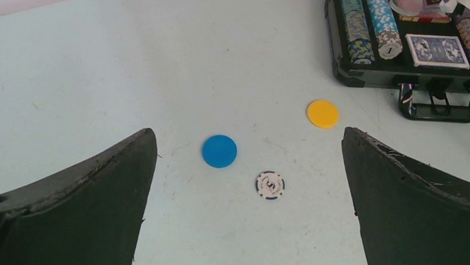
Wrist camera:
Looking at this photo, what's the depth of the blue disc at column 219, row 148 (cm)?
48.5 cm
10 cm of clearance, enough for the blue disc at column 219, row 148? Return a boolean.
true
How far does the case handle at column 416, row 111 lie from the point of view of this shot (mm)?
524 mm
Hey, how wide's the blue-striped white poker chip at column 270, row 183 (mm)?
39 mm
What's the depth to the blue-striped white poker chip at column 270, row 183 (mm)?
461 mm
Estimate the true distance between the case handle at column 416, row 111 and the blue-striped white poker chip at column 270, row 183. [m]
0.260 m
